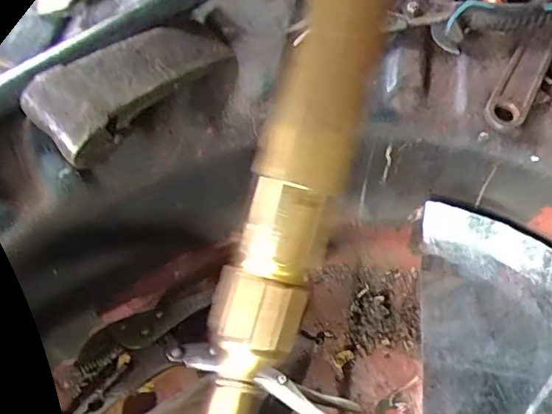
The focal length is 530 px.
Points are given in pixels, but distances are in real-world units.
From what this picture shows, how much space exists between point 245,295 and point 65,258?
0.271 meters

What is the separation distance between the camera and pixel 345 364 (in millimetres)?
453

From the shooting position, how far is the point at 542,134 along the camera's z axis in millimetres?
401

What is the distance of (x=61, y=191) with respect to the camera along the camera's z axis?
0.374 m

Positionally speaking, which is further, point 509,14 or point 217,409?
point 509,14

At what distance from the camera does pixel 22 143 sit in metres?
0.395

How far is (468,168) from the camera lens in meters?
0.427

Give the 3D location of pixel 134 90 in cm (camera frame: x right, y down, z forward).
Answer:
(-10.2, -8.4, 38.2)

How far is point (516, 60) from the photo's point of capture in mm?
423

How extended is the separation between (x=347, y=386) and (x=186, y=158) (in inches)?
9.03

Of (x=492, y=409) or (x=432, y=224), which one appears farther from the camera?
(x=432, y=224)

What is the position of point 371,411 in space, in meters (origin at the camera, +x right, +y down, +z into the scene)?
(0.078, 0.167, 0.431)

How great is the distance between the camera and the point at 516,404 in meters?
0.414

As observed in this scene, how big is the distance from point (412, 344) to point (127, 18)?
0.356m

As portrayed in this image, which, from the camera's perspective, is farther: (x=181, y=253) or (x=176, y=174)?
(x=181, y=253)

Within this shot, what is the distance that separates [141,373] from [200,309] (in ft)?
0.225

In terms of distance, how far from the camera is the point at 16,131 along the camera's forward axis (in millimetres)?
396

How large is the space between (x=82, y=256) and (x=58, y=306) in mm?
56

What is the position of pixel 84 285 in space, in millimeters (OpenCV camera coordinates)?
(-157, 64, 432)

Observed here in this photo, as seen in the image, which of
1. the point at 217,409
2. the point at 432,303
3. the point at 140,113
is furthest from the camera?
the point at 432,303

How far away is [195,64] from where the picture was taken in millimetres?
410

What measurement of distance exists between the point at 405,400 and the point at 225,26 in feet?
1.137

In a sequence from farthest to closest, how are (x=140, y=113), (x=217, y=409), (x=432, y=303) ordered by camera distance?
(x=432, y=303)
(x=140, y=113)
(x=217, y=409)
